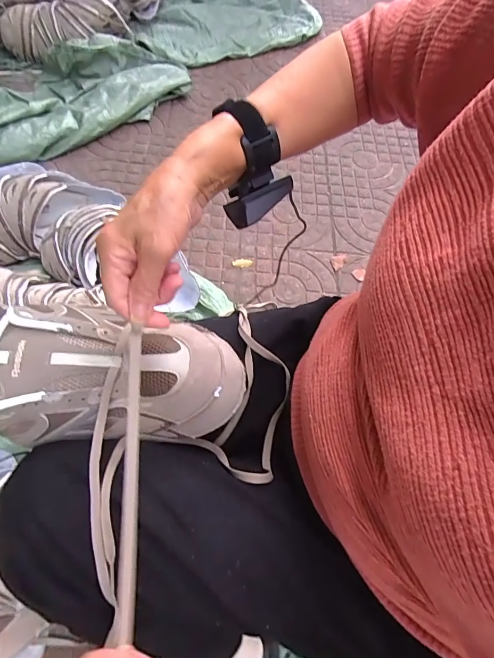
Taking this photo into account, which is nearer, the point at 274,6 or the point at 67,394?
the point at 67,394

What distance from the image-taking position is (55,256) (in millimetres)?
768

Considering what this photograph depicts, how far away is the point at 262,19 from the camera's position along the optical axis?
4.528ft

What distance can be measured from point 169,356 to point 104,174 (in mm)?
827

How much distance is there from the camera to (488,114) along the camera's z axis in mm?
196

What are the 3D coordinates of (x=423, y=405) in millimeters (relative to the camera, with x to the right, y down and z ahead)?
(95, 40, 214)

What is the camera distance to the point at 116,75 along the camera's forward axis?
3.497 ft

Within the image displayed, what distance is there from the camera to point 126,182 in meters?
0.983

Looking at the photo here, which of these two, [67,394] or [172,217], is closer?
[172,217]

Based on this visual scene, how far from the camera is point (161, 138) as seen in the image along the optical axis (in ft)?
3.506

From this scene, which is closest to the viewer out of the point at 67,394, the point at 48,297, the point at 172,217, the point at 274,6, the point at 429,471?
the point at 429,471

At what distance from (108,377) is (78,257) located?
479 mm

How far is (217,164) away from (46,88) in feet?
3.573

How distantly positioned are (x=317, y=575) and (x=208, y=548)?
10.2 centimetres

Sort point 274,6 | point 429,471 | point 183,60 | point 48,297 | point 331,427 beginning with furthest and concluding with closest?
point 274,6, point 183,60, point 48,297, point 331,427, point 429,471

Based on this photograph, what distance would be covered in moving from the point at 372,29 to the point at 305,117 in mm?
82

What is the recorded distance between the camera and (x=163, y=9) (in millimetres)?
1260

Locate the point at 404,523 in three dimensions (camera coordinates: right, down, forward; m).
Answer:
(0.085, 0.104, 0.219)

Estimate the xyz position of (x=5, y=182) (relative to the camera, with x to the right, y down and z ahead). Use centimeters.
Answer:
(-48.6, -29.6, 72.0)

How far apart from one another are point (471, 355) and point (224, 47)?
1.516 m

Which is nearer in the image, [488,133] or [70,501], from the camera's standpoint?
[488,133]

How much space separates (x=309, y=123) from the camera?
1.068ft

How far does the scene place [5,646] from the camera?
19.97 inches
